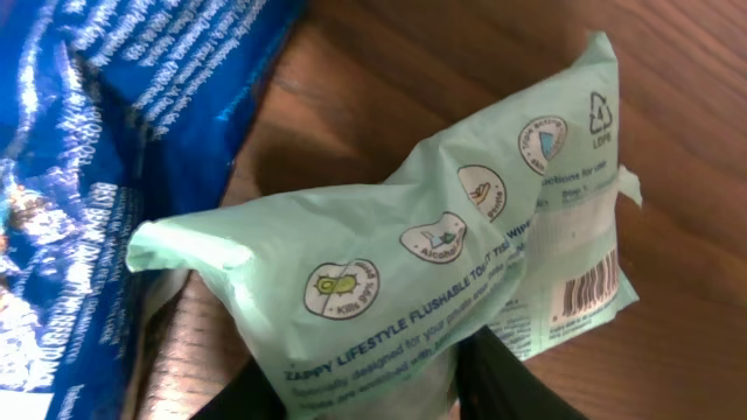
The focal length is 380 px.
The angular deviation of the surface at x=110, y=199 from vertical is 43°.
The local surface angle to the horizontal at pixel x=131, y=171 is 70°.
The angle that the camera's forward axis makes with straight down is 17°.
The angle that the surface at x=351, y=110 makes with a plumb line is 90°.
